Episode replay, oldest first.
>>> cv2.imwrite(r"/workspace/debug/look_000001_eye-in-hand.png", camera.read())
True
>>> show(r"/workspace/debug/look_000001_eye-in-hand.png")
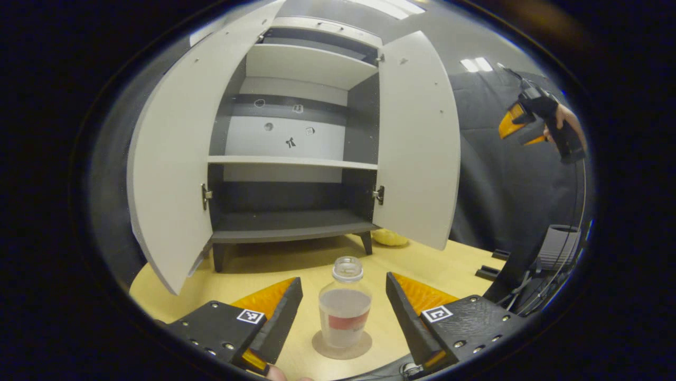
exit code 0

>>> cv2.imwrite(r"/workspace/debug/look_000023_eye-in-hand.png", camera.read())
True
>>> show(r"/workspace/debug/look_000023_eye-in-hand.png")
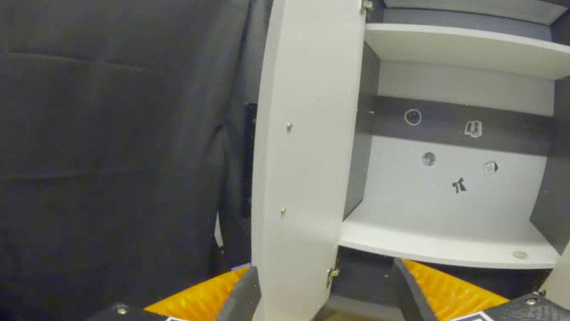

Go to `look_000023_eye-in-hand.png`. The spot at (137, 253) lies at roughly 87.6 centimeters from the camera.
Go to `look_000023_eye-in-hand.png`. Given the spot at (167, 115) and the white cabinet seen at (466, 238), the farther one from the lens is the spot at (167, 115).
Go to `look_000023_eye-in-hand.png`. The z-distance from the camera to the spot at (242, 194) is 111.0 centimeters.
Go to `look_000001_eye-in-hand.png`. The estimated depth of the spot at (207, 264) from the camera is 35.0 centimeters.
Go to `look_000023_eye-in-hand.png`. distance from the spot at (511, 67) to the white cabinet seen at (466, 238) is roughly 47.0 centimeters
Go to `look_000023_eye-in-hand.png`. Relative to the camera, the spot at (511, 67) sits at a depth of 42.3 centimeters.
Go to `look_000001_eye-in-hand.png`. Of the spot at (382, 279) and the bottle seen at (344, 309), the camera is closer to the bottle seen at (344, 309).
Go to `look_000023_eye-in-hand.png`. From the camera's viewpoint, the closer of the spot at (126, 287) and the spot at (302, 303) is the spot at (302, 303).
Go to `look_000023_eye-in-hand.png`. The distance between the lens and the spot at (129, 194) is 84.6 centimeters.
